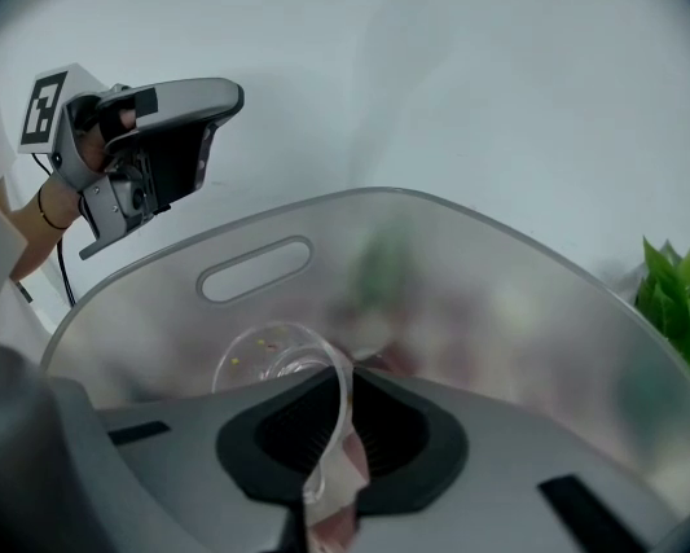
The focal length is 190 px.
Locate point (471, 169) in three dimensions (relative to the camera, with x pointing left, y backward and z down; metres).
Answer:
(-0.225, -0.284, -0.190)

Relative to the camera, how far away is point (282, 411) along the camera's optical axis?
0.064 m

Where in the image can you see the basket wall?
(488, 281)

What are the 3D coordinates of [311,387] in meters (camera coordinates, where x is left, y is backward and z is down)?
(0.015, -0.081, 0.050)

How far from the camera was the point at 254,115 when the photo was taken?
0.358 metres

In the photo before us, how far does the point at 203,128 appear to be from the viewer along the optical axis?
0.350ft

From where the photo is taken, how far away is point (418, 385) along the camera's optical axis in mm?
80

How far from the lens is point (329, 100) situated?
1.362ft

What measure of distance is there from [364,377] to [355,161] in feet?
1.967

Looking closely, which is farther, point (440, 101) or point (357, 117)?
point (357, 117)

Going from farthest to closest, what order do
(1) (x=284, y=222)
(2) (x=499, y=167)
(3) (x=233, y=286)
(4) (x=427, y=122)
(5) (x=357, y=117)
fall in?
(3) (x=233, y=286)
(5) (x=357, y=117)
(4) (x=427, y=122)
(2) (x=499, y=167)
(1) (x=284, y=222)

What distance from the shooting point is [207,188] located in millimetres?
393

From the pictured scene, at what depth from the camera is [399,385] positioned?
3.20 inches

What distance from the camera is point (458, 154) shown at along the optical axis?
0.291 metres

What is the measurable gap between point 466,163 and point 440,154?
0.058 meters

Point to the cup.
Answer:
(271, 359)

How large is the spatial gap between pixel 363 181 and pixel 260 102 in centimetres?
34.7

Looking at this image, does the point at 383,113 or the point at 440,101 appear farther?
the point at 383,113

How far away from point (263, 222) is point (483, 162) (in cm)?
35.8
